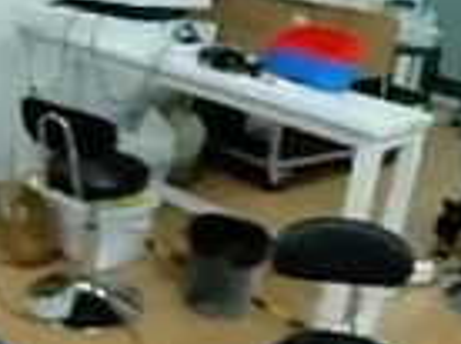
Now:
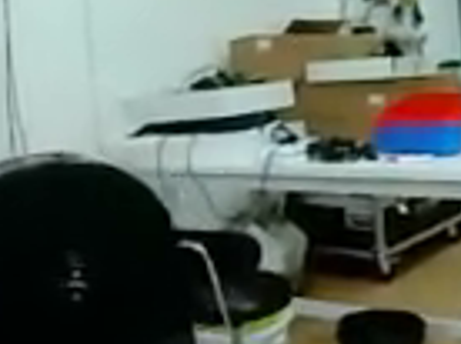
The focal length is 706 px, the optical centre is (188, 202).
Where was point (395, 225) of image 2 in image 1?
[293, 142]
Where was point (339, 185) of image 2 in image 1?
[218, 94]
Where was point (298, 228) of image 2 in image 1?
[202, 122]
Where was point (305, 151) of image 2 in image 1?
[197, 55]
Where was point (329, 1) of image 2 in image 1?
out of view
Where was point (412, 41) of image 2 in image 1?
out of view
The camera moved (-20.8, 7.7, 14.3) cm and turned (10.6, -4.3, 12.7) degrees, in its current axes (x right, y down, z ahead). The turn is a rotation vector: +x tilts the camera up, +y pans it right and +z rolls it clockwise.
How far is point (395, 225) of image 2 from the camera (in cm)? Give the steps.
Match in image 1: (293, 142)
Lens distortion: too large to triangulate
Depth ≈ 305.2 cm
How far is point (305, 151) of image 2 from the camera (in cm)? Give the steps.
Match in image 1: (197, 55)
Lens distortion: small
Corrected for the turn = (197, 55) rotated by (-10.6, 4.3, -12.7) degrees = (231, 182)
Shift in x = 231 - 305 = -74 px
Pixels from centre = 231 - 188 = 43 px
Depth = (focal length · move right - pixels from centre · move ahead) / shift = (706 · (-20.8) - 43 · 14.3) / (-74) = (-14684.8 - 614.9) / (-74) = -15299.7 / (-74) = 206.8 cm
